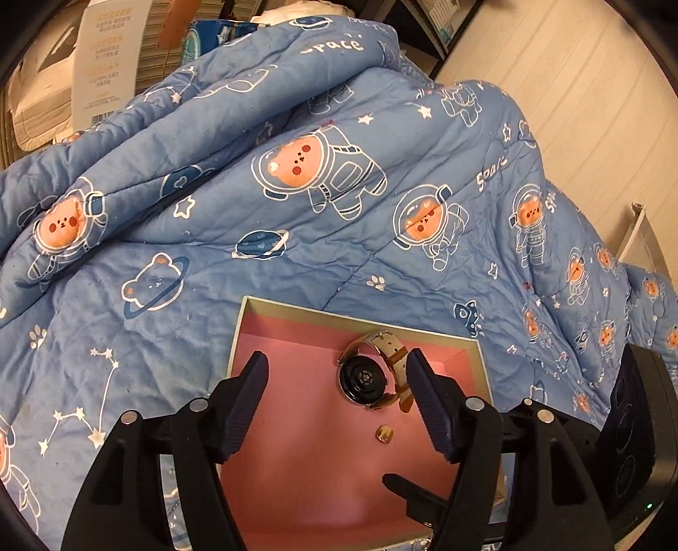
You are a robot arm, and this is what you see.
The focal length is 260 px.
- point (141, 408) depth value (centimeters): 11
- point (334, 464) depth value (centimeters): 15
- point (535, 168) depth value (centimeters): 26
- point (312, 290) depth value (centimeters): 23
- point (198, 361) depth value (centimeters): 15
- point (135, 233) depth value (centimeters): 17
